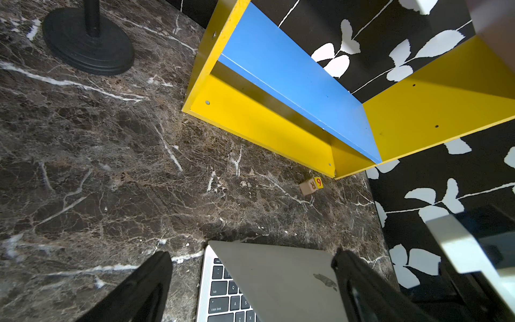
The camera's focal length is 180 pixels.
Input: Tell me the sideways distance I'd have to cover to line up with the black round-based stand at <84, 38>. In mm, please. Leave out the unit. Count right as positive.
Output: -250
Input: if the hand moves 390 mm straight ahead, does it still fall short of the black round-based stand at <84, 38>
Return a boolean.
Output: False
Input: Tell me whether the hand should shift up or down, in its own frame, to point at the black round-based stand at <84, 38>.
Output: up
